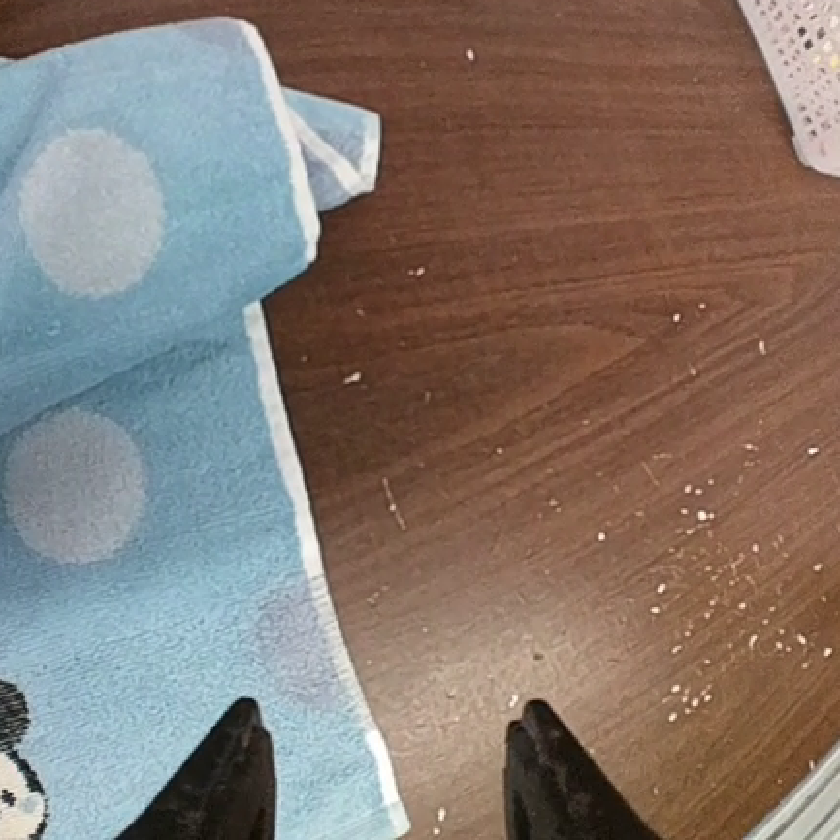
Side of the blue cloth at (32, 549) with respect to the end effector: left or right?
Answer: left
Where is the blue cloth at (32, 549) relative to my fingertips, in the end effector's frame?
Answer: Left by 10.6 centimetres, then down by 2.6 centimetres, then forward by 7.3 centimetres.
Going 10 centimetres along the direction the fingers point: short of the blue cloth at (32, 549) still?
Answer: No.
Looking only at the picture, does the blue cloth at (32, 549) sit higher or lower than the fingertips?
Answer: Higher.
